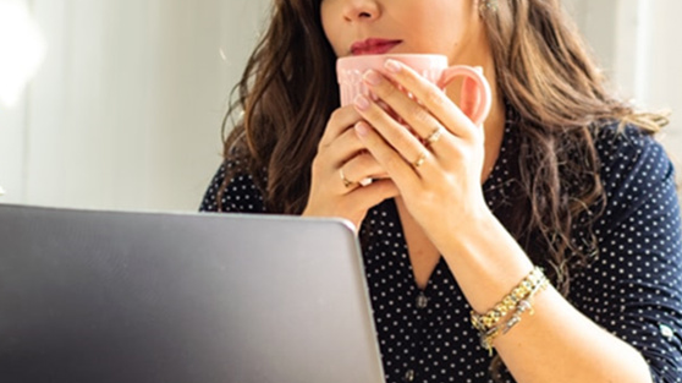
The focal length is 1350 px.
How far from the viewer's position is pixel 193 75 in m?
2.92

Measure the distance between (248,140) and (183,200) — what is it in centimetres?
138

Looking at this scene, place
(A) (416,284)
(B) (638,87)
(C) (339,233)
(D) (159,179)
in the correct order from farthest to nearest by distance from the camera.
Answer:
(D) (159,179), (B) (638,87), (A) (416,284), (C) (339,233)

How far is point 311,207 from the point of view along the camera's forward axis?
4.00 ft

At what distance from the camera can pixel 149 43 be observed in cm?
282

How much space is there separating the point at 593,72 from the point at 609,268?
291mm

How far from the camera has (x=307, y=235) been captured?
2.61 feet

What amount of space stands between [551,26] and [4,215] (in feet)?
2.77

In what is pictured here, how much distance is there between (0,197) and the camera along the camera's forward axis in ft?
8.51

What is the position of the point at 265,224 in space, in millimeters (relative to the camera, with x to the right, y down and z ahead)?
(-45, 20, 800)

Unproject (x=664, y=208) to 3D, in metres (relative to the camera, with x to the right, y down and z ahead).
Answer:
(0.33, 0.02, 1.39)

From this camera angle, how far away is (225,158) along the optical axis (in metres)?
1.60

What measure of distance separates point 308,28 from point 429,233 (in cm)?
44

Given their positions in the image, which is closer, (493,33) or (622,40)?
(493,33)

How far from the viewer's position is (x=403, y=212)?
4.82ft

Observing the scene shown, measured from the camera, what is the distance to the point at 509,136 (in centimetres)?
146

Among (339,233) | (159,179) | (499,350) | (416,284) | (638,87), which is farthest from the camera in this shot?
(159,179)

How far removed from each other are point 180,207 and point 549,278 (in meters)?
1.63

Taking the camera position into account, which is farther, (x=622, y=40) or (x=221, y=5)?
(x=221, y=5)

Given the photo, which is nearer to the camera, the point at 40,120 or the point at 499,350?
the point at 499,350

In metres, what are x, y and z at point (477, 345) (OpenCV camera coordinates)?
(0.14, 0.15, 1.37)

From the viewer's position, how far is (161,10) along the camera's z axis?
9.29 ft

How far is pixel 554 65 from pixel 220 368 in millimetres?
783
